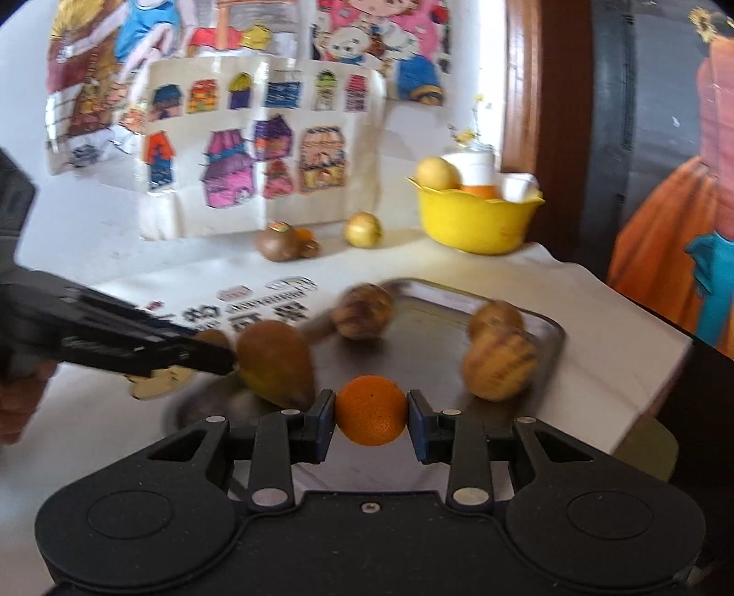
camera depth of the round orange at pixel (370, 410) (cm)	12.6
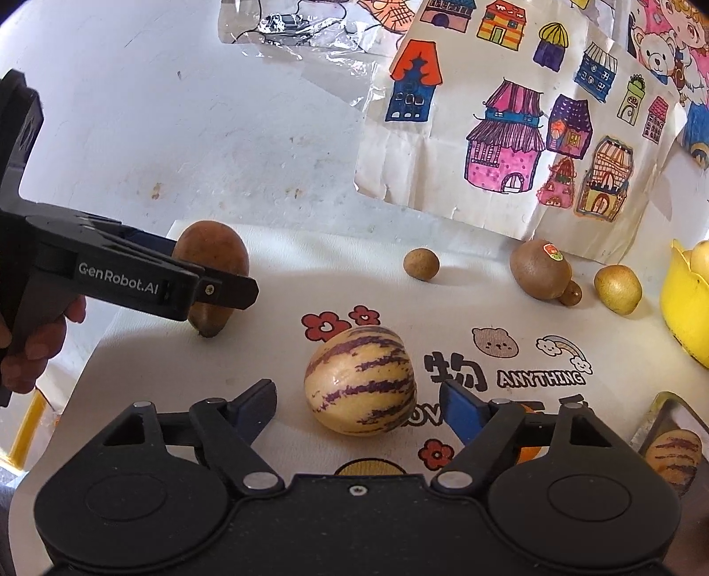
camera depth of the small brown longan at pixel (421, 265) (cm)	26.7
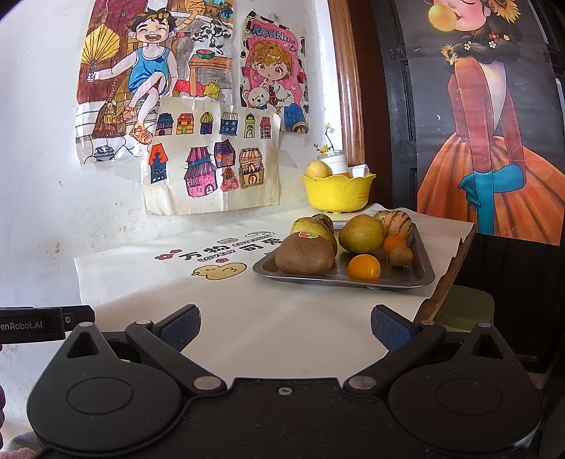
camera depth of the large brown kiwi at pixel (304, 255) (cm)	27.6
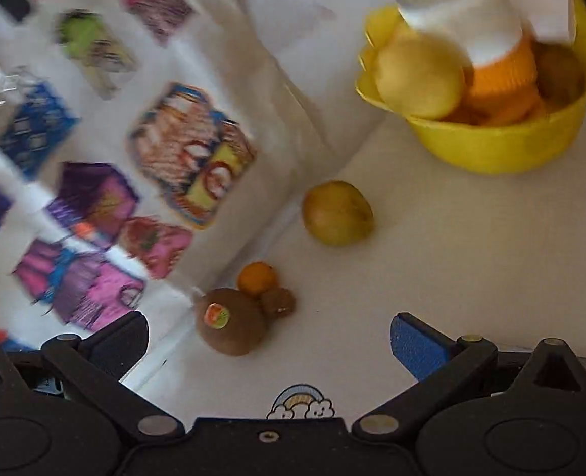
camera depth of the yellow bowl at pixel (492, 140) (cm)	21.4
